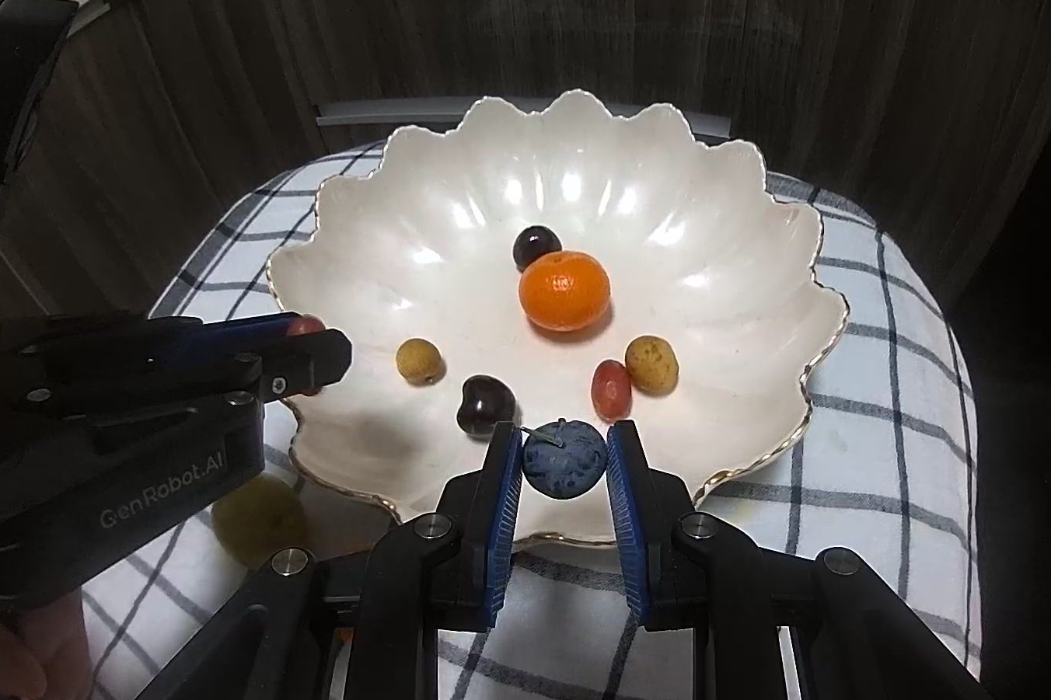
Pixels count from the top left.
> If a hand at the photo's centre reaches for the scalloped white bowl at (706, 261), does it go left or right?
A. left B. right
B
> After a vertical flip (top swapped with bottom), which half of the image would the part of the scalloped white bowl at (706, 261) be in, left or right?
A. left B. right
B
